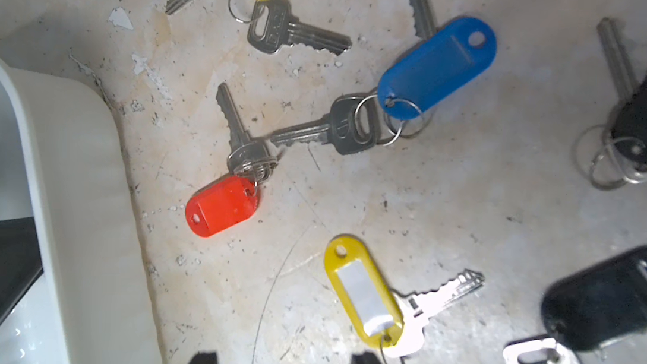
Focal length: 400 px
[request] A horizontal line sweeps up the photo from the bottom edge. Which of the red-tagged key near (224, 205) or the plastic tag near (453, 56) does it touch first?
[reply] The red-tagged key.
[request] Which should a helper touch first if told to work through the objects from right to left in this photo, the red-tagged key near (224, 205) or the plastic tag near (453, 56)?
[reply] The plastic tag.
[request] Suppose the plastic tag near (453, 56) gets flicked horizontally so it crosses the whole picture before leaving. Does it go right or left?
[reply] Left.
